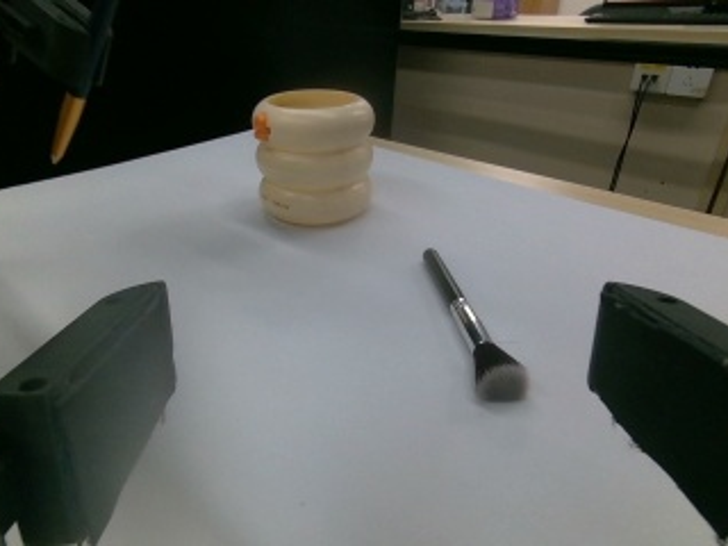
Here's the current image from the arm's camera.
What distance separates the black makeup brush near column 465, row 324 from the cream ribbed holder near column 315, row 158 in millimeters? Digits only. Answer: 187
the cream ribbed holder near column 315, row 158, width
Report lengths in millimeters. Digits only. Answer: 98
From this vantage point, how far off is the black makeup brush near column 465, row 324 in millimeters? Digits only. Answer: 288
